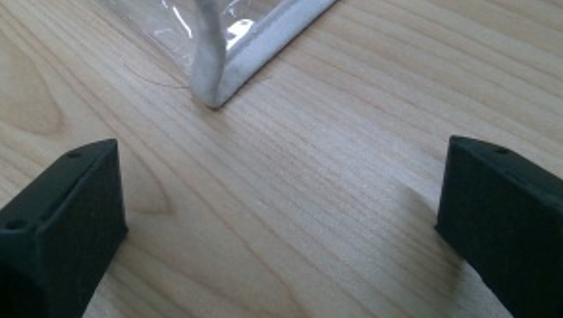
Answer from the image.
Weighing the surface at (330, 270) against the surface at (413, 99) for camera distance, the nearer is the surface at (330, 270).
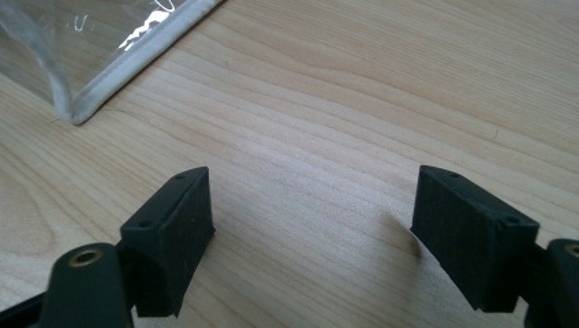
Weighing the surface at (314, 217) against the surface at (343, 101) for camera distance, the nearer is the surface at (314, 217).
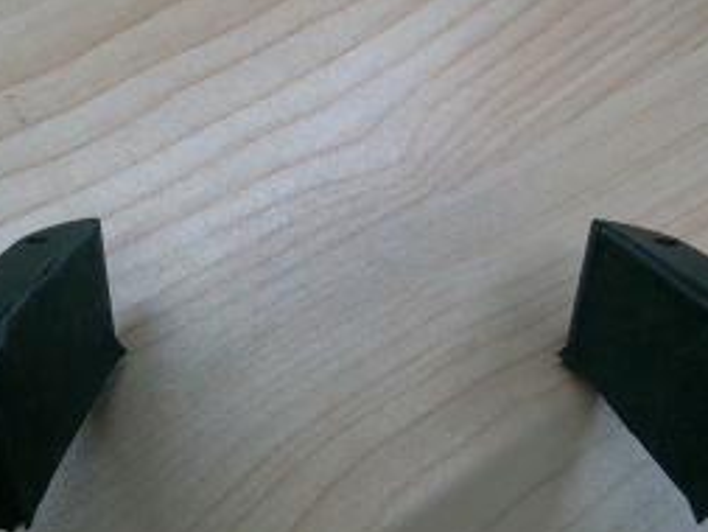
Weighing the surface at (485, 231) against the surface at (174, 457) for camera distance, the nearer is the surface at (174, 457).
